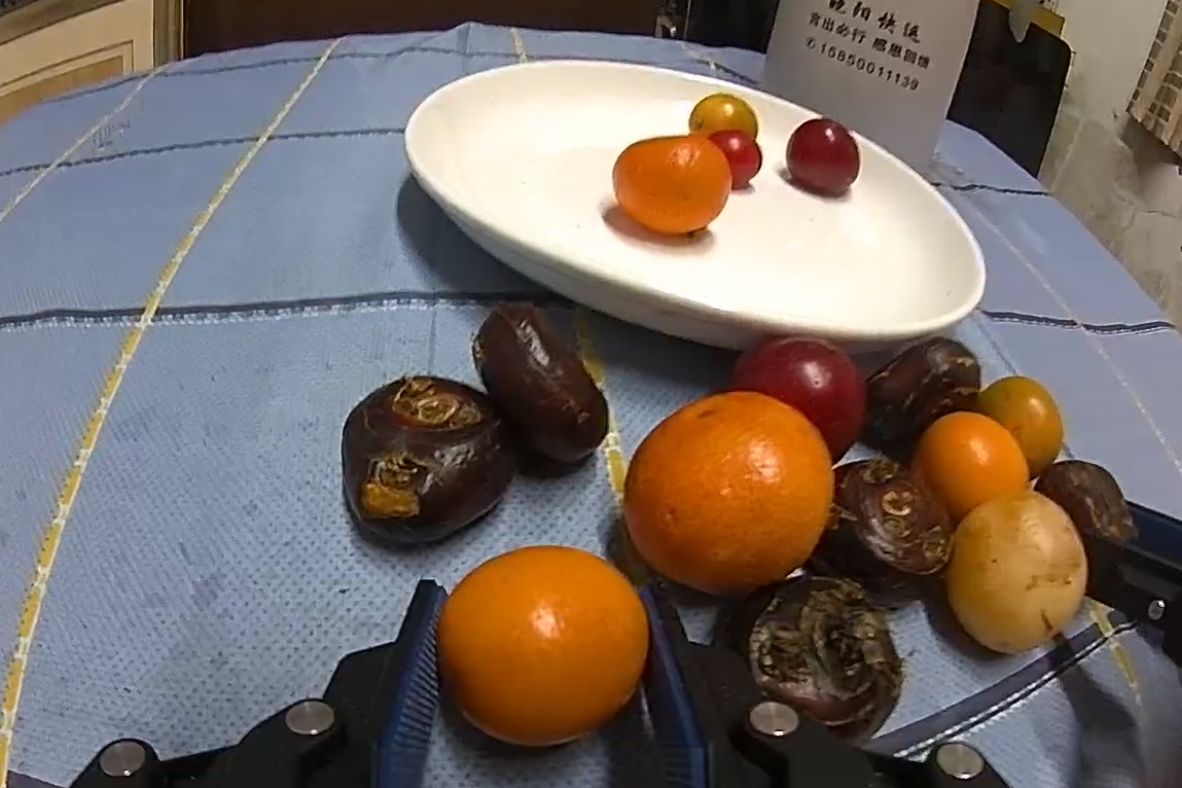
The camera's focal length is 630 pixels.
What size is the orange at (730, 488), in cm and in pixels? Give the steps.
True size ≈ 4.3 cm
Endpoints: (691, 587), (767, 396)
Size in the image = √((767 − 691)² + (587 − 396)²) = 206 px
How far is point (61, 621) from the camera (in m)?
0.121
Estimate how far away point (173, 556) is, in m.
0.139
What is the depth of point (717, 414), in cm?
12.8
